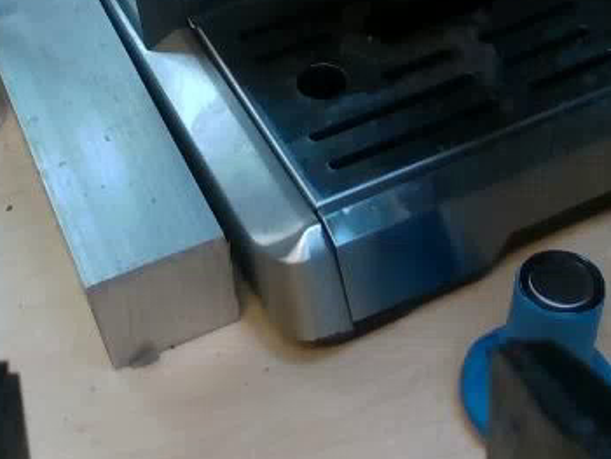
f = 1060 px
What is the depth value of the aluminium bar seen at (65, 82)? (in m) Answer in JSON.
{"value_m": 0.41}
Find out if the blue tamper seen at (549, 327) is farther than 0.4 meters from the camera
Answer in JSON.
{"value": false}
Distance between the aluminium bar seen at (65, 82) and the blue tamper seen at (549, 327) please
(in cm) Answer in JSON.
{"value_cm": 21}
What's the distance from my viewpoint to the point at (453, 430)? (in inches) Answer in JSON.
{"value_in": 14}
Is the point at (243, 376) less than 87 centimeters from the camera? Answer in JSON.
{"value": true}
